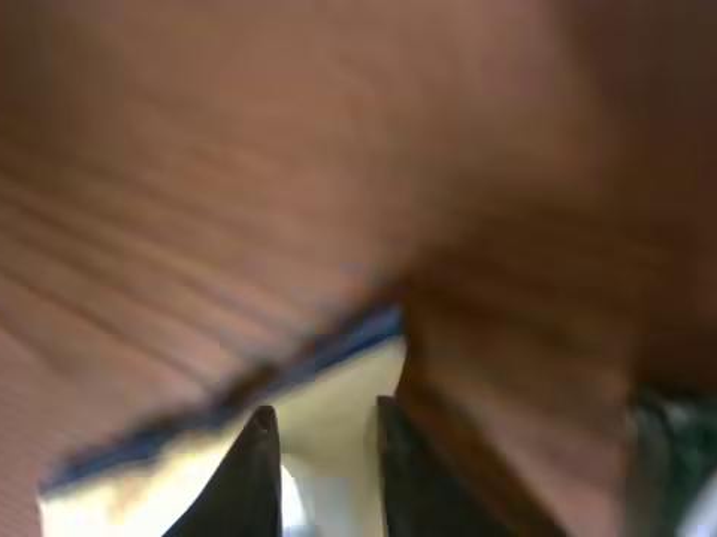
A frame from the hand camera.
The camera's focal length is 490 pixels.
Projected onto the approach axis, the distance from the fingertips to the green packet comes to 0.3 in.
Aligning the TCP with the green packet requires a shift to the right.
